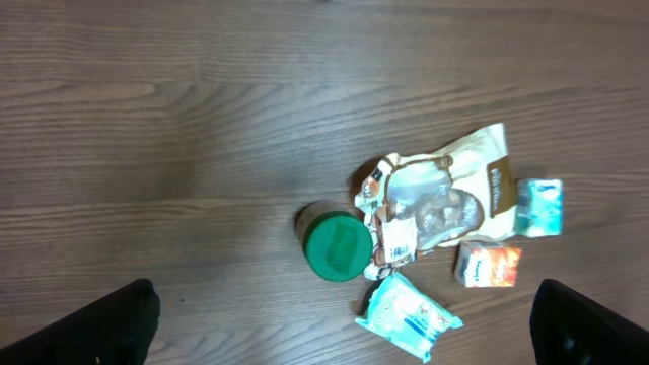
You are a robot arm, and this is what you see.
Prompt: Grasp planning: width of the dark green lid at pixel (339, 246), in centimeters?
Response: 6.2

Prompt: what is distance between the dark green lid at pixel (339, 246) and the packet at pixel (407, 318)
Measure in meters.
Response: 0.167

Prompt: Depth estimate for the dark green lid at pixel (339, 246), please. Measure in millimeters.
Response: 312

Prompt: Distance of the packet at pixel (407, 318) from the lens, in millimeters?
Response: 406

